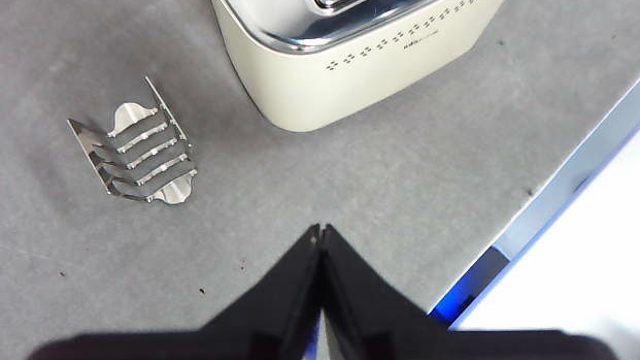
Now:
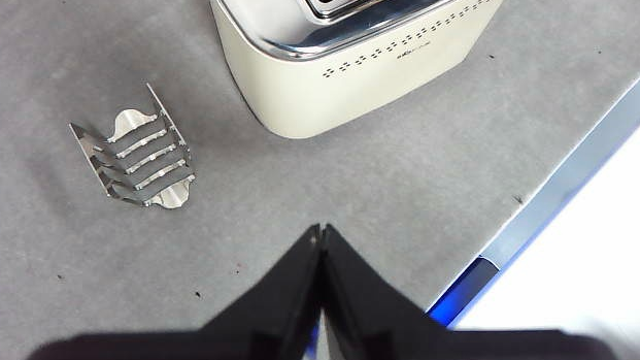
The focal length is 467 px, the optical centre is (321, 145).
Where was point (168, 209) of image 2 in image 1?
[170, 205]
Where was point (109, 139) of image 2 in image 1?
[109, 134]
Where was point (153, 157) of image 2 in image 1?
[154, 151]
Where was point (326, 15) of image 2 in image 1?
[329, 6]
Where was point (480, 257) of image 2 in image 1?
[491, 248]
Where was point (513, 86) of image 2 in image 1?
[524, 73]
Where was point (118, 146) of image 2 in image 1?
[118, 141]
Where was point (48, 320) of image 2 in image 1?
[52, 318]
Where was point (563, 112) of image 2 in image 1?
[575, 100]
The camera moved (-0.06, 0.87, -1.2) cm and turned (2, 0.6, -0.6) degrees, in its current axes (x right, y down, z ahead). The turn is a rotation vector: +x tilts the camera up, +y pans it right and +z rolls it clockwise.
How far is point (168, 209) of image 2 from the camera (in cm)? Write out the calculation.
Same point in image 1: (170, 205)
Lens distortion: small
With the camera's turn undone = (170, 205) rotated by (-2, -0.6, 0.6) degrees = (163, 220)
Parallax in y = 220 - 209 = 11 px
Pixels from centre = 220 - 145 = 75 px
Depth = (focal length * move down - pixels from centre * move ahead) / parallax = (467 * 0.87 - 75 * (-1.2)) / 11 = (406.29 - (-90)) / 11 = 496.29 / 11 = 45.1 cm
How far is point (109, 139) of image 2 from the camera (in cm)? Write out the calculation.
Same point in image 1: (109, 134)
Lens distortion: small
With the camera's turn undone = (109, 134) rotated by (-2, -0.6, 0.6) degrees = (103, 148)
Parallax in y = 148 - 139 = 9 px, too small to triangulate
Depth by eye ~ 45.8 cm
